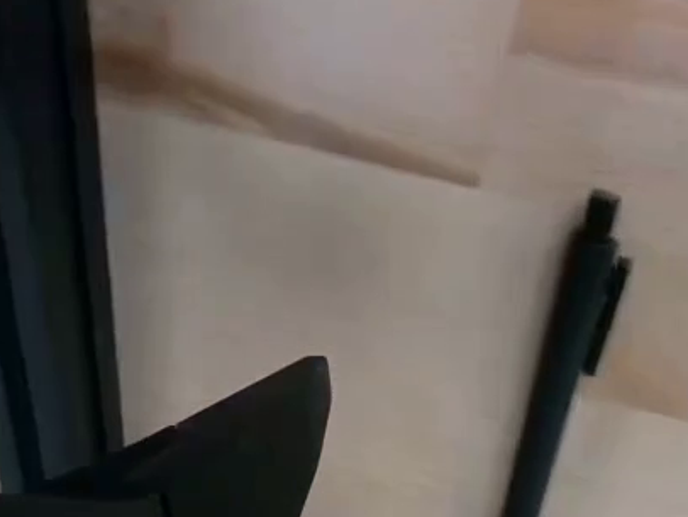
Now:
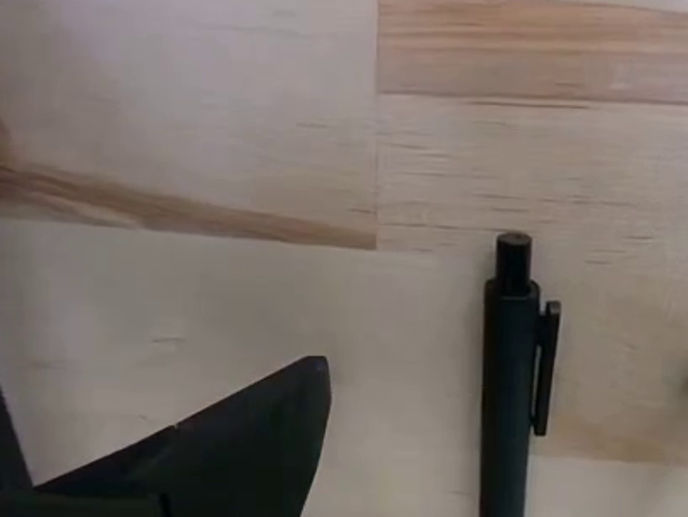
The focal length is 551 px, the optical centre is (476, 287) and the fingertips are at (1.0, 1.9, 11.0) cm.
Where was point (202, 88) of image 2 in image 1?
[351, 23]
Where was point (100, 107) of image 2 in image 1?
[257, 24]
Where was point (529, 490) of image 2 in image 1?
[567, 428]
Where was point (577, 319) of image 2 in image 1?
[644, 274]
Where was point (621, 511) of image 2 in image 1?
[647, 459]
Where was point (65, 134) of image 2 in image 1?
[219, 42]
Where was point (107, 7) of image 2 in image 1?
out of view
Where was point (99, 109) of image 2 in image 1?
[255, 25]
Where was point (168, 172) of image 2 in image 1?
[303, 89]
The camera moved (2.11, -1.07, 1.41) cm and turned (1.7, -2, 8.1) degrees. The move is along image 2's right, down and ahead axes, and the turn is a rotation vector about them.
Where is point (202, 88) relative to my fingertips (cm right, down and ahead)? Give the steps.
In image 1: (351, 23)
Lens distortion: small
Without the rotation = (351, 23) rotated by (-1.7, 2, -8.1) degrees = (339, 63)
Parallax in x = 339 - 202 = 137 px
Pixels from centre = 339 - 476 = -137 px
Depth = (focal length * move right - pixels from centre * move ahead) / parallax = (551 * 2.11 - (-137) * 1.41) / 137 = (1162.61 - (-193.17)) / 137 = 1355.78 / 137 = 9.9 cm
Right of the camera = (x - centre x) * depth / focal length = (202 - 476) * 9.9 / 551 = -4.9 cm
Down from the camera = (y - centre y) * depth / focal length = (88 - 287) * 9.9 / 551 = -3.6 cm
Offset = (right, down, depth) - fingertips = (-4.9, -3.6, 9.9) - (1.0, 1.9, 11.0) = (-5.9, -5.5, -1.1) cm
Is that point where the fingertips would close? no
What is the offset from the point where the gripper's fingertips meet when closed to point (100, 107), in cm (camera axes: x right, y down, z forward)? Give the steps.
In image 1: (257, 24)
Lens distortion: small
Without the rotation = (257, 24) rotated by (-1.7, 2, -8.1) degrees = (249, 78)
Parallax in x = 249 - 100 = 149 px
Pixels from centre = 249 - 476 = -227 px
Depth = (focal length * move right - pixels from centre * move ahead) / parallax = (551 * 2.11 - (-227) * 1.41) / 149 = (1162.61 - (-320.07)) / 149 = 1482.68 / 149 = 10.0 cm
Right of the camera = (x - centre x) * depth / focal length = (100 - 476) * 10.0 / 551 = -6.8 cm
Down from the camera = (y - centre y) * depth / focal length = (107 - 287) * 10.0 / 551 = -3.3 cm
Offset = (right, down, depth) - fingertips = (-6.8, -3.3, 10.0) - (1.0, 1.9, 11.0) = (-7.8, -5.2, -1.0) cm
Is that point where the fingertips would close? no
